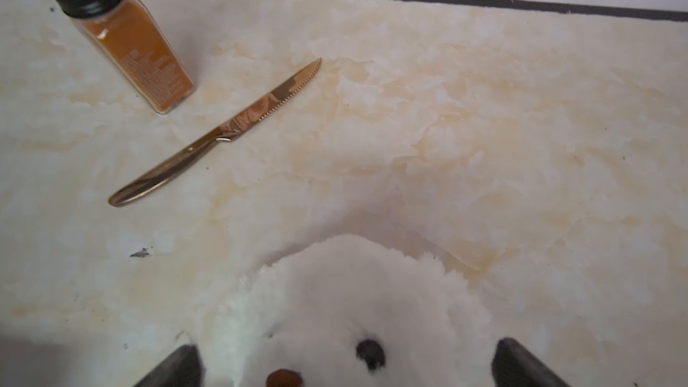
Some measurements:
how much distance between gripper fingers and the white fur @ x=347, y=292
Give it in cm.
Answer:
4.5 cm
